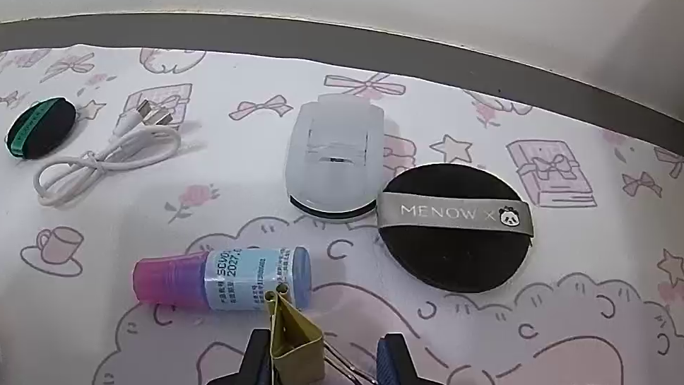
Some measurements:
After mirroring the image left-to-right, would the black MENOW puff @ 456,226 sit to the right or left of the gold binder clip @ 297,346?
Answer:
left
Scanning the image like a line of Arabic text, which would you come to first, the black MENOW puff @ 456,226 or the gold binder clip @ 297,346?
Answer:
the black MENOW puff
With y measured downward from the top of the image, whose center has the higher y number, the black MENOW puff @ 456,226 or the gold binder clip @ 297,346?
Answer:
the gold binder clip
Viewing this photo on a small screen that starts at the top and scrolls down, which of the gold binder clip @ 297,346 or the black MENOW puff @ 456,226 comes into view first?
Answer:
the black MENOW puff
